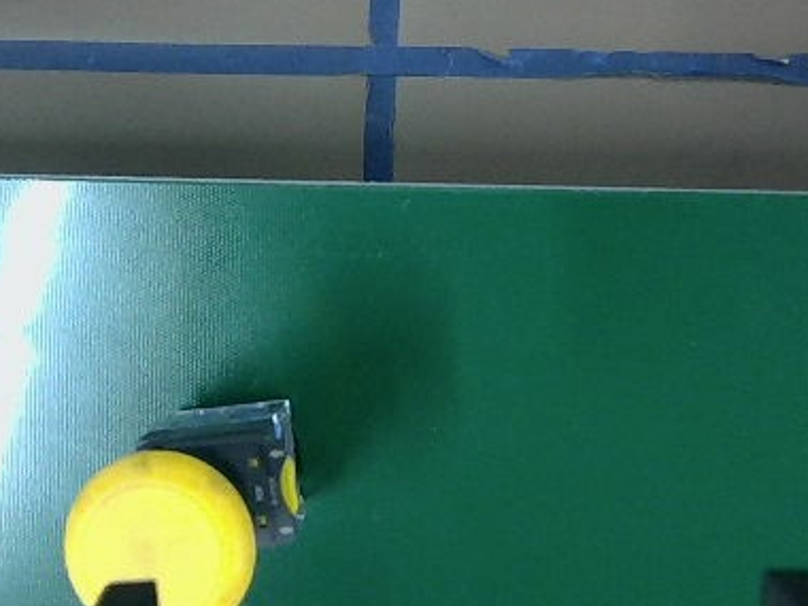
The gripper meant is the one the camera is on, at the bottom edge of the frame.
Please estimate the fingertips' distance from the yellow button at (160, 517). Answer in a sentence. The gap from the gripper tips to the yellow button at (160, 517) is around 9 cm.
